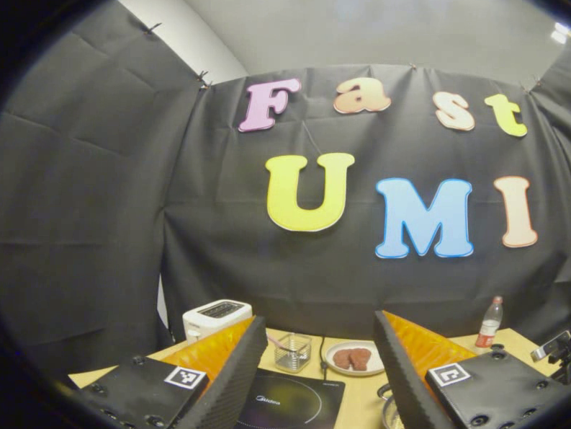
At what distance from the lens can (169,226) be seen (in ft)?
3.628

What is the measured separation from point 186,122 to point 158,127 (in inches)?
10.61

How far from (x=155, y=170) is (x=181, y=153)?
0.221 meters

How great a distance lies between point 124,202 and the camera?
85.8cm

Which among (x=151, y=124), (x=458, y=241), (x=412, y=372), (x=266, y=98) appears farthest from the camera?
(x=266, y=98)

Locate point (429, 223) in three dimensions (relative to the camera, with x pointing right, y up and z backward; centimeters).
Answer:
(56.0, -3.8, -77.4)

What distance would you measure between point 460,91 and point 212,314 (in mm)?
1631

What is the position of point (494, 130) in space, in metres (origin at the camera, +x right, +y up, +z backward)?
(1.013, 0.487, -0.708)

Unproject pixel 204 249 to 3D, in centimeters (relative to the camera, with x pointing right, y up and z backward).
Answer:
(-39.5, -18.9, -104.8)

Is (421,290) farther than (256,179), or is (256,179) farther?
(256,179)

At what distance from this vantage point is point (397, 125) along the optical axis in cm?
89.4

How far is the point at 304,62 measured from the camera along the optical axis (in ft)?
8.083

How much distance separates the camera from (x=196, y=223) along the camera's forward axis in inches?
42.62

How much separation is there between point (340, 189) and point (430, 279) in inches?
21.81

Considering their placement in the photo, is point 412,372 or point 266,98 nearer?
point 412,372

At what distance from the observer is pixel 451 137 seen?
795 mm

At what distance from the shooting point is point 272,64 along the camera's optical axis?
258.3 cm

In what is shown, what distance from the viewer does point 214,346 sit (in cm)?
10.8

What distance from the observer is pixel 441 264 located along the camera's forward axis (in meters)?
0.722

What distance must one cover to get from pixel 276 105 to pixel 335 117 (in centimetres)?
35.0

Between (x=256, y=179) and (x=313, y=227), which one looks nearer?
(x=313, y=227)

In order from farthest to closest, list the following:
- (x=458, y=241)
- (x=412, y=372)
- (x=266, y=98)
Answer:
1. (x=266, y=98)
2. (x=458, y=241)
3. (x=412, y=372)

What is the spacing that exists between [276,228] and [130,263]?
2.340ft
